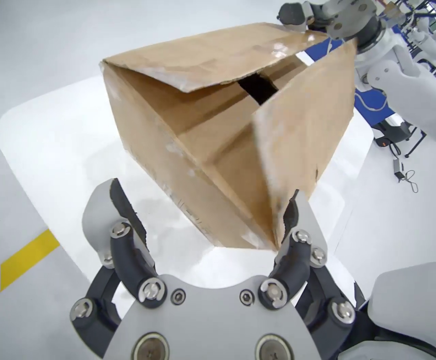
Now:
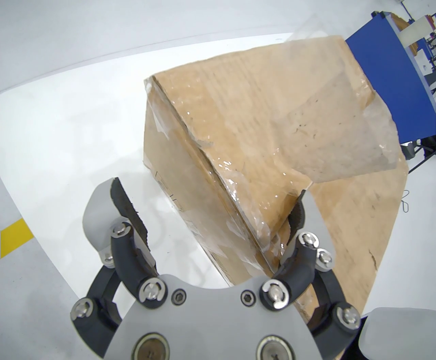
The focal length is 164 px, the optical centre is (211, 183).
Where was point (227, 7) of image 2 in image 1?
[202, 32]
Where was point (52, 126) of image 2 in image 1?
[48, 128]
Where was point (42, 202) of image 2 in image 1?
[41, 181]
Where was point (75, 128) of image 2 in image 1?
[66, 127]
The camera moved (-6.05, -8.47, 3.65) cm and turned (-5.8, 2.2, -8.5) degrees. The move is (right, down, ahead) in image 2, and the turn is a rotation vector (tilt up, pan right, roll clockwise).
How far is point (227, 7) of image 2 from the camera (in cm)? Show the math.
In image 1: (202, 32)
Lens distortion: too large to triangulate
Estimated depth ≈ 139.0 cm
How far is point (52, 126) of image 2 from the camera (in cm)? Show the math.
In image 1: (48, 128)
Lens distortion: too large to triangulate
Estimated depth ≈ 19.4 cm
